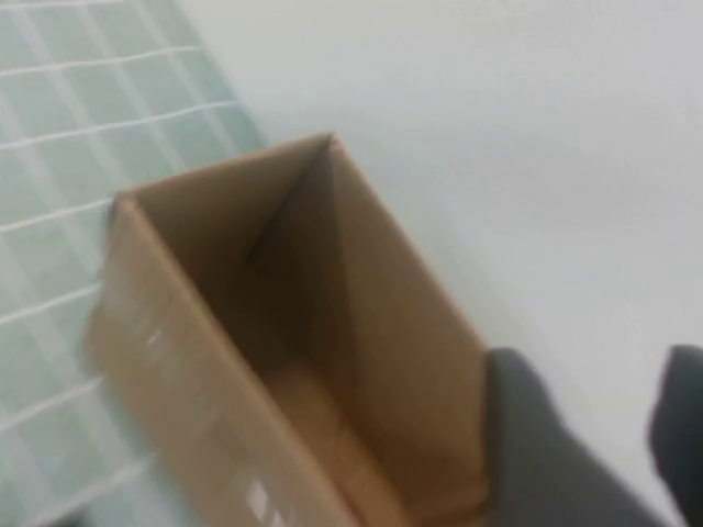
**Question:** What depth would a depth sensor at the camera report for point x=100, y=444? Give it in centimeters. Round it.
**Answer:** 33 centimetres.

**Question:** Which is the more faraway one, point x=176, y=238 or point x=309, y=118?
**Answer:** Point x=309, y=118.

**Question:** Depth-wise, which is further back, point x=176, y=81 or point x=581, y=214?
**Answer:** Point x=176, y=81.

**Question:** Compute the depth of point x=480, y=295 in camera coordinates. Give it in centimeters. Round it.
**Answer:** 43 centimetres.

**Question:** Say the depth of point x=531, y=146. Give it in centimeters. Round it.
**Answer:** 39 centimetres.

